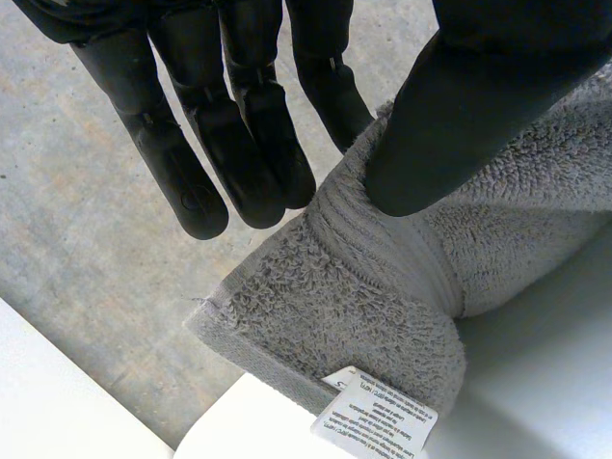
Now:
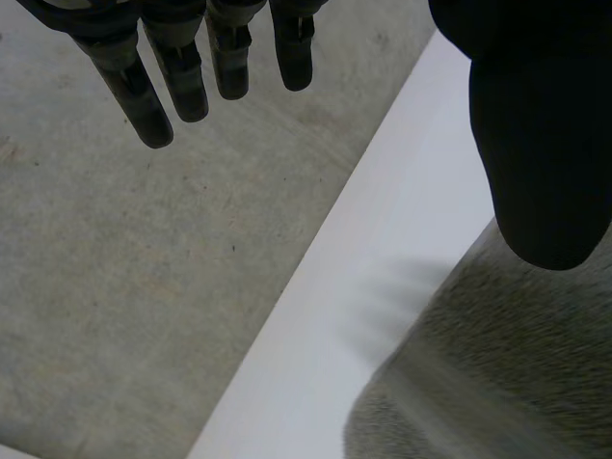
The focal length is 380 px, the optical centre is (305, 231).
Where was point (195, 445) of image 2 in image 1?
[210, 408]
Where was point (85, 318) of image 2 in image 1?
[153, 271]
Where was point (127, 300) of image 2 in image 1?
[190, 266]
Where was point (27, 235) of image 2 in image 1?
[129, 191]
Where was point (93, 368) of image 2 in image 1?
[148, 315]
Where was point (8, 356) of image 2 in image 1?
[87, 284]
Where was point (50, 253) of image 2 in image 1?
[142, 210]
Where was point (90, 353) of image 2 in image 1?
[148, 301]
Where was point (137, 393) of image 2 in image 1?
[176, 348]
